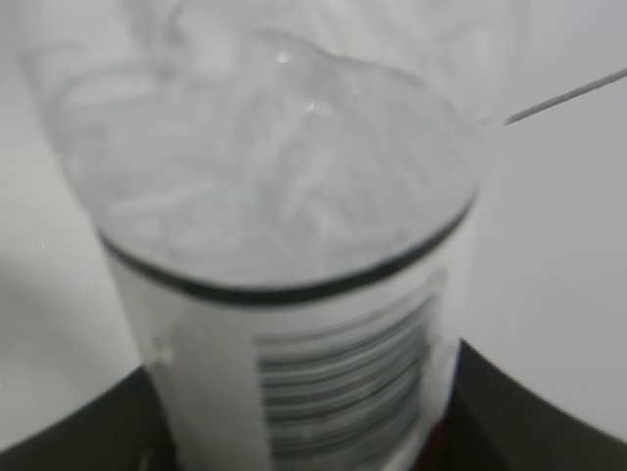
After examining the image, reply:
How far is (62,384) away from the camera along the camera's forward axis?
0.188 m

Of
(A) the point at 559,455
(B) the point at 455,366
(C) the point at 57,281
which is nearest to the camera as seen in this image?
(A) the point at 559,455

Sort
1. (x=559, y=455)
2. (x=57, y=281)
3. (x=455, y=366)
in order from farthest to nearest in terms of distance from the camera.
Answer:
(x=57, y=281) > (x=455, y=366) > (x=559, y=455)

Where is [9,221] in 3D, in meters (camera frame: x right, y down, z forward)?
(-0.124, 0.001, 0.196)

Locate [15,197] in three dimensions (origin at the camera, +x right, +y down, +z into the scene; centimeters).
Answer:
(-12.6, -0.8, 20.3)

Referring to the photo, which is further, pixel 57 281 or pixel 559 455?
pixel 57 281

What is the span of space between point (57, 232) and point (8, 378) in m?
0.067

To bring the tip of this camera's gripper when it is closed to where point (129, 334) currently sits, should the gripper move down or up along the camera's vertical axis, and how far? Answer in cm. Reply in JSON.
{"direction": "down", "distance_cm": 2.9}

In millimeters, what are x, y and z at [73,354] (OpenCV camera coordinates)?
(-99, 56, 198)

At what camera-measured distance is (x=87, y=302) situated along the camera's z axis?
21.4 centimetres

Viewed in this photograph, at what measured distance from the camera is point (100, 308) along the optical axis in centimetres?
21.9

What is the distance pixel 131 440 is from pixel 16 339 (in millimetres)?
146

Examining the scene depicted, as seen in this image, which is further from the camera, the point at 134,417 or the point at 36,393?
the point at 36,393

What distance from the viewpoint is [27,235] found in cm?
20.1

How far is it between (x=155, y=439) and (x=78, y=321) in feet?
0.541

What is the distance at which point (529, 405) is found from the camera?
0.071m

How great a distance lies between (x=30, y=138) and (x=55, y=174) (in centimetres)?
1.9

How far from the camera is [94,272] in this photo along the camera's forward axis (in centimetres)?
22.4

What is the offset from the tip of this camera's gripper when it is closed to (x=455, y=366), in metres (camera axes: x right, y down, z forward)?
(0.025, 0.000, -0.038)

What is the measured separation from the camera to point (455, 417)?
6.8 cm

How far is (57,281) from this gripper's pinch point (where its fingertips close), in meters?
0.137

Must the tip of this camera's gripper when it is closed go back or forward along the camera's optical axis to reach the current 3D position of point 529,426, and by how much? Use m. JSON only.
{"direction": "back", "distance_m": 0.056}

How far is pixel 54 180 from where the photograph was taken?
22.5cm

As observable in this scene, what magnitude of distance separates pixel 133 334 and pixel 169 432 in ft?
0.589

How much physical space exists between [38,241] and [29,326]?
3.7 cm

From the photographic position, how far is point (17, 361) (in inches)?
6.94

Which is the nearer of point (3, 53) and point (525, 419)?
point (525, 419)
